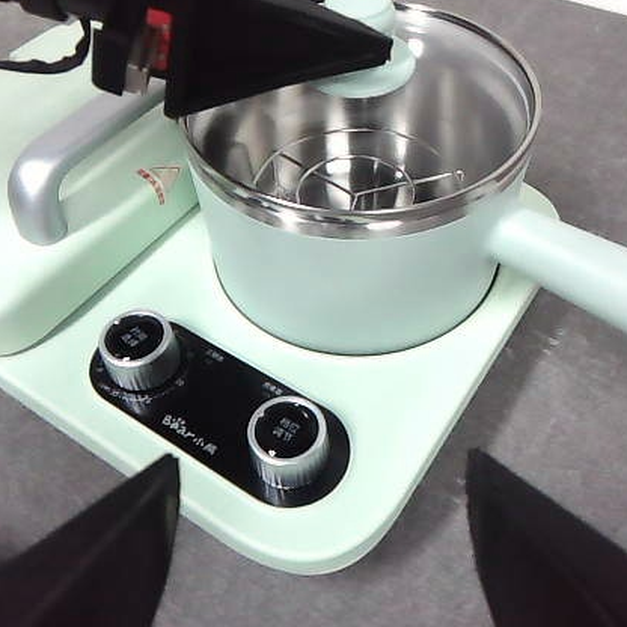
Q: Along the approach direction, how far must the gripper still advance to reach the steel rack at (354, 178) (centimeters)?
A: Around 26 cm
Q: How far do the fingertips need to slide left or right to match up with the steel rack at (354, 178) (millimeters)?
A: Right by 18 mm
